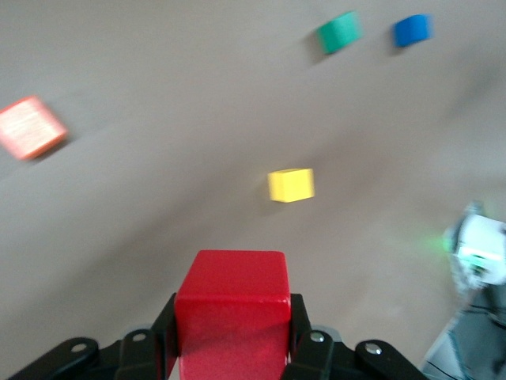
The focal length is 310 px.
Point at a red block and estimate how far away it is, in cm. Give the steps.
Position in the image: (232, 297)
Edges: (175, 315), (289, 315)
Apparent size = 289 - 175 = 114 px
Actual size ~ 4.9 cm
Distance = focal length * actual size / apparent size = 310 * 4.9 / 114 = 13.3 cm
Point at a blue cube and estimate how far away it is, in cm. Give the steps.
Position in the image: (413, 29)
Edges: (408, 17), (416, 41)
Apparent size = sqrt((416 - 408)**2 + (41 - 17)**2) = 25 px
Actual size ~ 5.3 cm
Distance = focal length * actual size / apparent size = 310 * 5.3 / 25 = 65.7 cm
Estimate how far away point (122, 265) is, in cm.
43.1
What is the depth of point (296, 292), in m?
0.592
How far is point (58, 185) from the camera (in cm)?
38.6
